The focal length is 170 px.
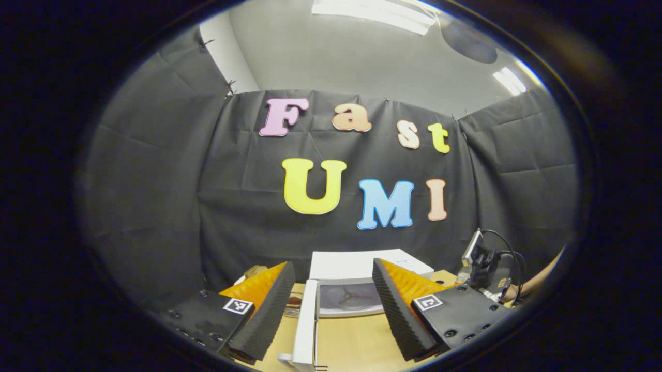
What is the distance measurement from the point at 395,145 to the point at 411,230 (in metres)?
0.632

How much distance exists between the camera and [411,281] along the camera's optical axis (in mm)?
93

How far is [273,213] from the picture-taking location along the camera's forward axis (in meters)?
0.806

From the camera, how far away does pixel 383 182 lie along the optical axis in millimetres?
944

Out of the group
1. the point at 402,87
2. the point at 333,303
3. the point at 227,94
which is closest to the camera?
the point at 333,303

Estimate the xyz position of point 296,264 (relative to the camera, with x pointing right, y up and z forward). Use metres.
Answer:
(-0.185, -0.450, 0.780)

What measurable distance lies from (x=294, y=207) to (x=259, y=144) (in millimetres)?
468

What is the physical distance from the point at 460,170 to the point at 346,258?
1.131 metres

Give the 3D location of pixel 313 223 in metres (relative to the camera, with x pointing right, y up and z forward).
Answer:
(-0.091, -0.204, 0.842)

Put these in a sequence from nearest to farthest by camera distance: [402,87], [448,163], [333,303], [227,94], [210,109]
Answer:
[333,303], [210,109], [227,94], [448,163], [402,87]

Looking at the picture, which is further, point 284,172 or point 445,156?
point 445,156

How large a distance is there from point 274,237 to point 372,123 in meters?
1.012

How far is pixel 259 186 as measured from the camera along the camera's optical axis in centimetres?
81.6

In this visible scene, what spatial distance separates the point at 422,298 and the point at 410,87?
285.6 cm

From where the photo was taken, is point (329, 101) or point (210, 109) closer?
point (210, 109)

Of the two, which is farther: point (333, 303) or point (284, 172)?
point (284, 172)

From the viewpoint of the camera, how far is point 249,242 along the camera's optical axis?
755 mm

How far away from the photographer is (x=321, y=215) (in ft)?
2.814

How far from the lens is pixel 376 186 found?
92.7 cm

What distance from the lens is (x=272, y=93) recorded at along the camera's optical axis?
0.959 metres

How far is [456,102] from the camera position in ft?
5.888

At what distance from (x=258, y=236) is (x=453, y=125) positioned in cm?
187.3

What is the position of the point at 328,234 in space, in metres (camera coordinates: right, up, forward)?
(-0.016, -0.273, 0.846)
